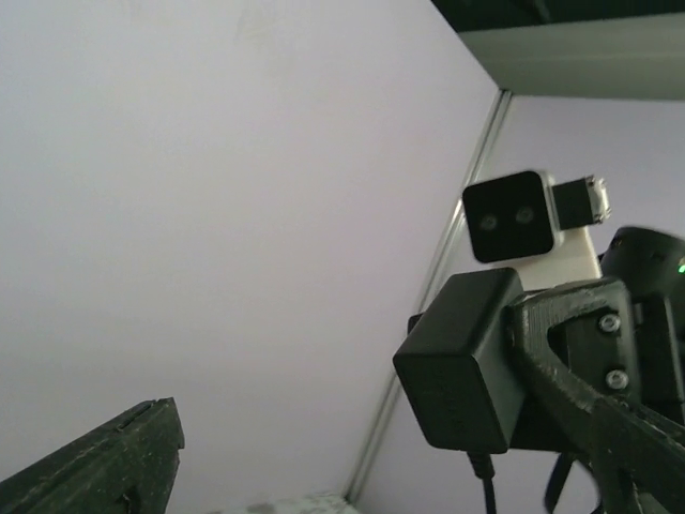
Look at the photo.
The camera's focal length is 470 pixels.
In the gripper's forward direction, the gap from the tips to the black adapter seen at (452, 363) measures 0.027 m.
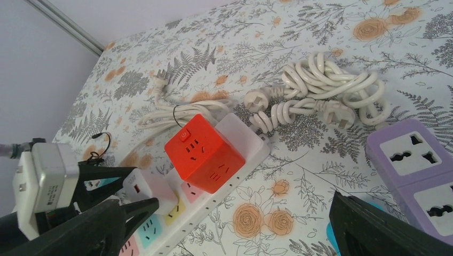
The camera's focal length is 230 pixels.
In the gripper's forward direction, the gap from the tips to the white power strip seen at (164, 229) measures 0.132 m.
